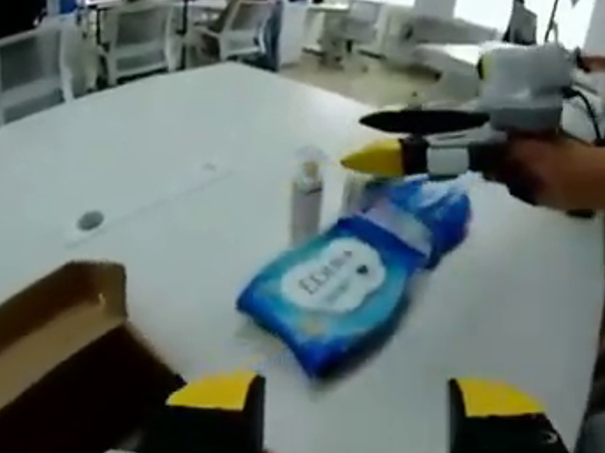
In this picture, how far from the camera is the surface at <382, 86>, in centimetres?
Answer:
That's 361 centimetres.
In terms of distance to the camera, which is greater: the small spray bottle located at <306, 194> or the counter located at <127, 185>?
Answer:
The counter is further away.
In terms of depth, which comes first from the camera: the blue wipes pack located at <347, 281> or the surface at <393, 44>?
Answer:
The blue wipes pack located at <347, 281> is the nearer one.
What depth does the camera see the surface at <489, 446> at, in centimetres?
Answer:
Roughly 6 centimetres from the viewpoint.
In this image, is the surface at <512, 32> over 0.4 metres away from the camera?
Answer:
yes
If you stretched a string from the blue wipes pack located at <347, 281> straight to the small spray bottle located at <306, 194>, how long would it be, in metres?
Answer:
It comes to 0.11 metres.
